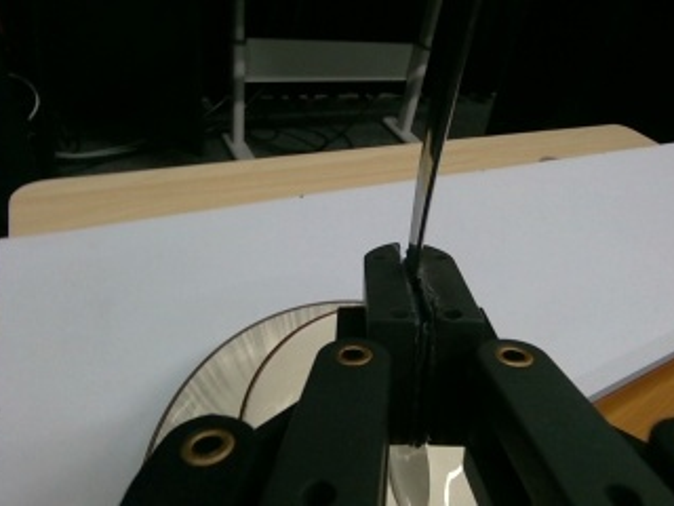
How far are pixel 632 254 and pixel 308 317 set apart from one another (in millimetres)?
314

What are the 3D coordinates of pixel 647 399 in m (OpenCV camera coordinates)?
(0.189, 0.089, 0.265)

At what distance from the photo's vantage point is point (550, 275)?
0.350 metres

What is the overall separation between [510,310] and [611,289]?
0.332 feet

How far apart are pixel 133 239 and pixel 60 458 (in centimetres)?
14.9

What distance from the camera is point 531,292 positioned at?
1.086ft

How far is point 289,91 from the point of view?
2.050 meters

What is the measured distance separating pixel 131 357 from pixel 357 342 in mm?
208

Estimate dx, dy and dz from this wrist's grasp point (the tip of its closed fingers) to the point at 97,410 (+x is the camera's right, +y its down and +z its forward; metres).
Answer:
(-0.130, 0.067, 0.111)

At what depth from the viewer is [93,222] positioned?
0.352 m

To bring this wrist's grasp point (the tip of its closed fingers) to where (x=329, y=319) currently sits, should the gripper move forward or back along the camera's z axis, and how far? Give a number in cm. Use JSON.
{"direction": "forward", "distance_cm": 7.3}

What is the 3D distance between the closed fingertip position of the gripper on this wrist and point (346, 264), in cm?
21.4

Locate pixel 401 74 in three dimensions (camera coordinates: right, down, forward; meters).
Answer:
(0.258, -0.711, 1.810)

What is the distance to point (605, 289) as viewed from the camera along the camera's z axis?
1.134 ft

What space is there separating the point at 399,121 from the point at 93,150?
46.17 inches

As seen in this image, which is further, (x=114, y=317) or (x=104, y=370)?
(x=114, y=317)

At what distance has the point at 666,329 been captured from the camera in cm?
31.9

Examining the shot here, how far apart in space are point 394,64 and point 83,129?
110.8 centimetres

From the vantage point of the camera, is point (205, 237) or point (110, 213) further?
point (110, 213)

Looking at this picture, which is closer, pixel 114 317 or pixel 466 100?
pixel 114 317

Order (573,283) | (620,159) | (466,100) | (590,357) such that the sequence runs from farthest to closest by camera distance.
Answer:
(466,100), (620,159), (573,283), (590,357)

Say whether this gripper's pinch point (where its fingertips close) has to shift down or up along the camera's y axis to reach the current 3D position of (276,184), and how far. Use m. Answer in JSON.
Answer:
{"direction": "up", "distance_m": 0.070}

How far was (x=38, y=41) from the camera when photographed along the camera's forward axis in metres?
1.195

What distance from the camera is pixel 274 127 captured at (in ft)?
6.199

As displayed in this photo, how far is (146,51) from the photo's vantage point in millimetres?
1209

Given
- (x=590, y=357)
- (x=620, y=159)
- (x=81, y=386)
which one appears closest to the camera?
(x=81, y=386)

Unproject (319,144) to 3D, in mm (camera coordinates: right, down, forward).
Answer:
(-69, -434, 1836)
